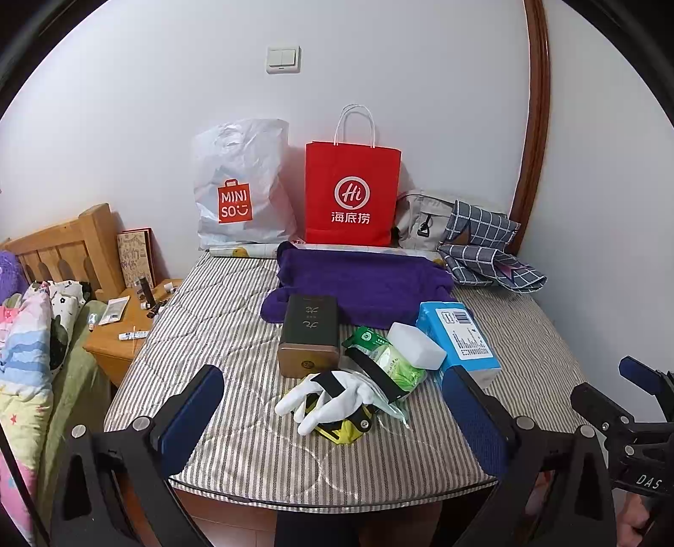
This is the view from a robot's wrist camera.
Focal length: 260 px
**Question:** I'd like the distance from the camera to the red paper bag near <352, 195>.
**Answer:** 62.6 cm

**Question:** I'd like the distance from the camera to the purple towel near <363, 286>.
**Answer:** 55.7 cm

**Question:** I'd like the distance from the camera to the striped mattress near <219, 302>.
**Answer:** 48.4 cm

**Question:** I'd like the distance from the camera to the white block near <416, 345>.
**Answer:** 32.9 cm

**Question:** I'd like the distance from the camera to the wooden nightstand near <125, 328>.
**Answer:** 59.3 cm

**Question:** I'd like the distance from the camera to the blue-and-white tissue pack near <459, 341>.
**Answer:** 35.2 cm

